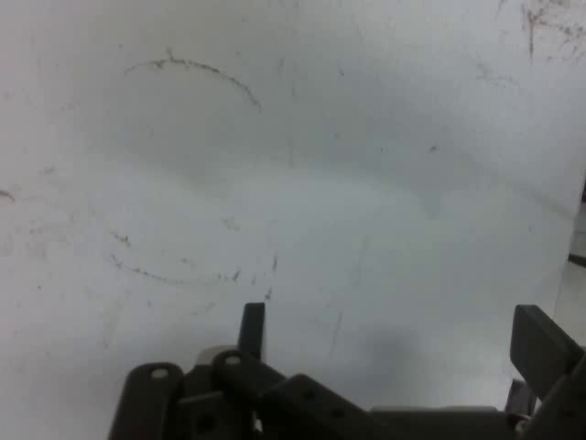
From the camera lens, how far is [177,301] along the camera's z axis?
24.7cm

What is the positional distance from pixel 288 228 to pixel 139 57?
3.81 inches

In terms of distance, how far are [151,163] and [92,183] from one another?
25 millimetres

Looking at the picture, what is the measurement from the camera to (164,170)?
235mm

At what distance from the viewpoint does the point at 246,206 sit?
0.25m

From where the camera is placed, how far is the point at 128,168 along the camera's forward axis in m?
0.23

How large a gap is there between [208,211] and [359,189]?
72 millimetres

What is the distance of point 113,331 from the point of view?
0.24 m

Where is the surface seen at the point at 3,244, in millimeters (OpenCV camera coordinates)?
(-116, 10, 224)

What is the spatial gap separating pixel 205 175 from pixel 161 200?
0.070 ft

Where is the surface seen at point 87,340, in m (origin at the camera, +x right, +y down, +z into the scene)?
(-0.089, 0.052, 0.240)

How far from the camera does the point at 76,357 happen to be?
24.0 cm

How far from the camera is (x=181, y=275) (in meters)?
0.24

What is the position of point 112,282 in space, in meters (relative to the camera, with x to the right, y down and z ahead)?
(-0.077, 0.027, 0.238)

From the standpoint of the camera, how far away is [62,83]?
0.22 metres

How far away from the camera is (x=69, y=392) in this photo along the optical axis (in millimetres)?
243

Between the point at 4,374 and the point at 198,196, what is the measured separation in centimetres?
11.0
